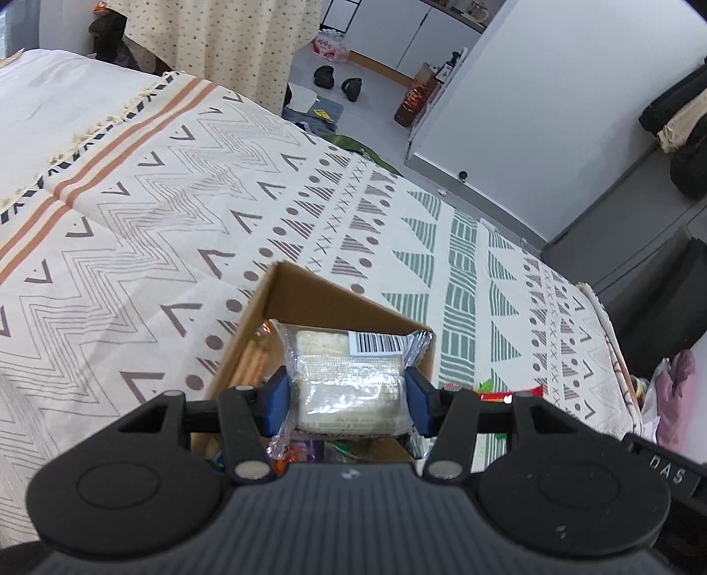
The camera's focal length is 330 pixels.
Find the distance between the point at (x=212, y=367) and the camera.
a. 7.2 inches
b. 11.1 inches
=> b.
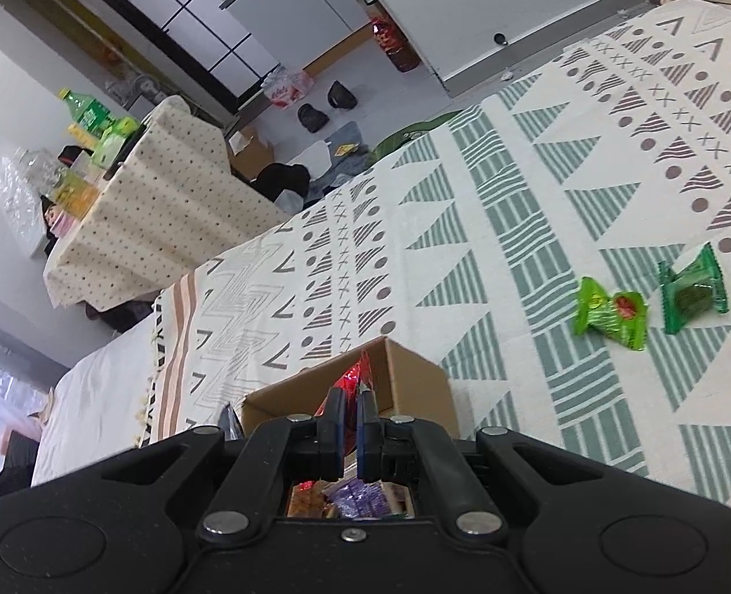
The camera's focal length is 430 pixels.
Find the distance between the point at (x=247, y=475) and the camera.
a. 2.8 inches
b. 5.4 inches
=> a.
